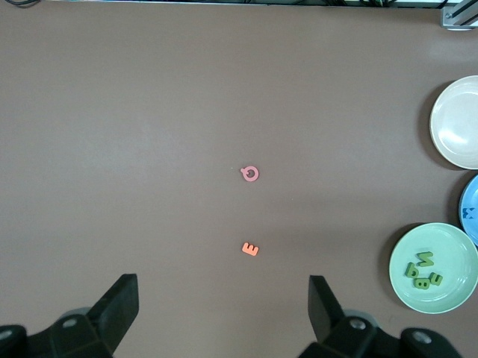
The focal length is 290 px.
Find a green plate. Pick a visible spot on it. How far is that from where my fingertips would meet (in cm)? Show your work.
Where the fingertips would meet: pixel (223, 291), depth ≈ 16.4 cm
Green plate: pixel (453, 260), depth ≈ 64.1 cm
Ahead = object depth - fingertip depth = 64.1 - 16.4 = 47.7 cm
Right of the fingertips ≈ 48.5 cm
Down from the fingertips ≈ 11.4 cm
Distance = √(ahead² + right² + down²) = √(47.7² + 48.5² + 11.4²) = 69.0 cm
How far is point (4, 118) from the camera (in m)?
0.611
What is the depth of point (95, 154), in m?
0.618
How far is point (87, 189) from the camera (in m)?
0.620
